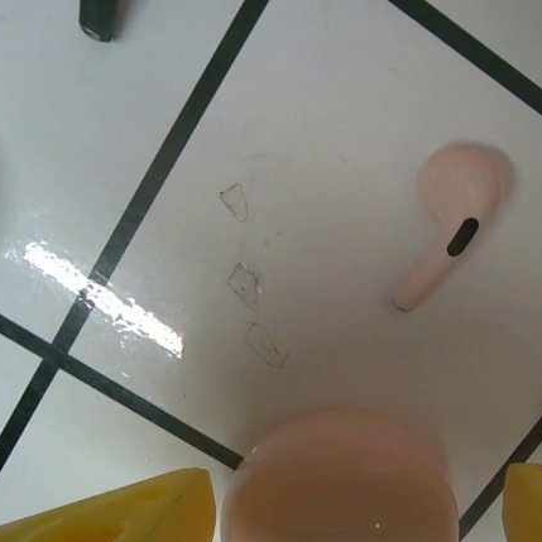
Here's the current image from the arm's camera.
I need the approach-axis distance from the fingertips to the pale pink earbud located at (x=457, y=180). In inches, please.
About 1.0 in.
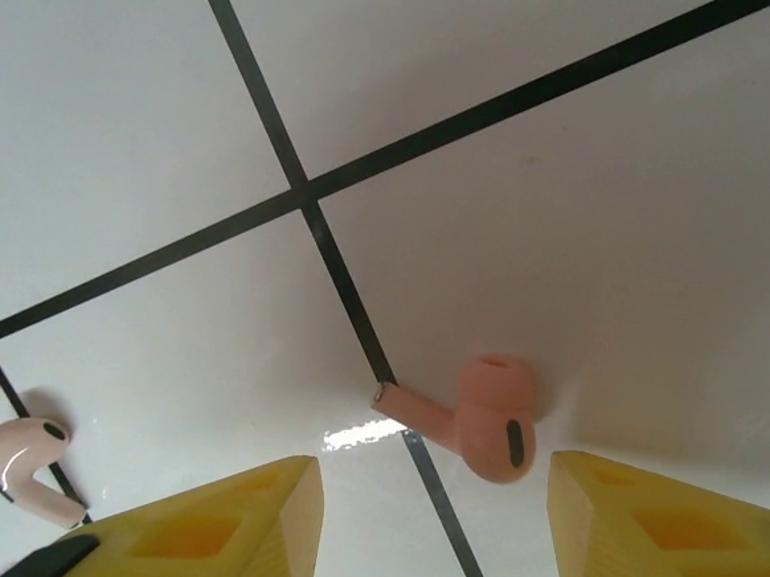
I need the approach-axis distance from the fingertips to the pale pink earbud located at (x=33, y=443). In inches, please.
About 1.1 in.
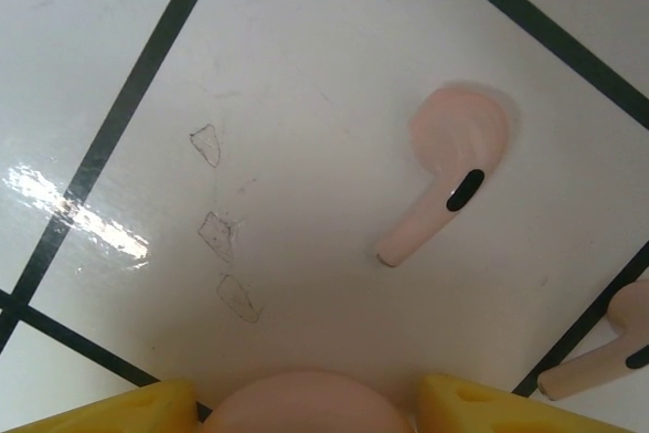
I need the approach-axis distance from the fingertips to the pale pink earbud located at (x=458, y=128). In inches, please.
About 0.2 in.
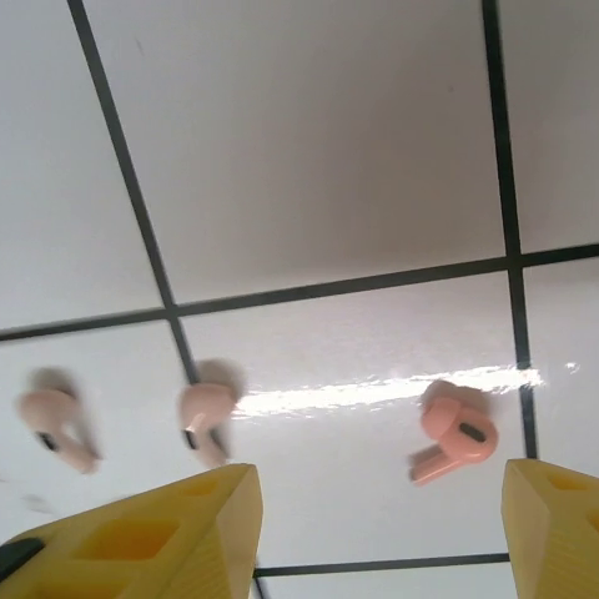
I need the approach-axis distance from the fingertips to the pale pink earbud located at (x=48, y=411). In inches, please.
About 2.1 in.
